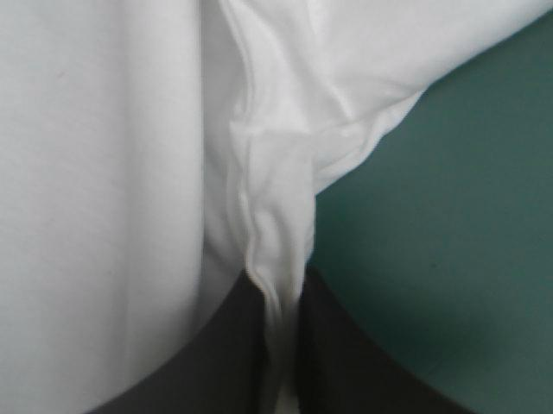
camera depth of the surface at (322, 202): 0.132 m
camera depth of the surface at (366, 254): 0.130 m
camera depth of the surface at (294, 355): 0.112 m
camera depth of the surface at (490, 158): 0.129 m
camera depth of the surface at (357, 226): 0.131 m
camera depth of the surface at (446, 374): 0.126 m
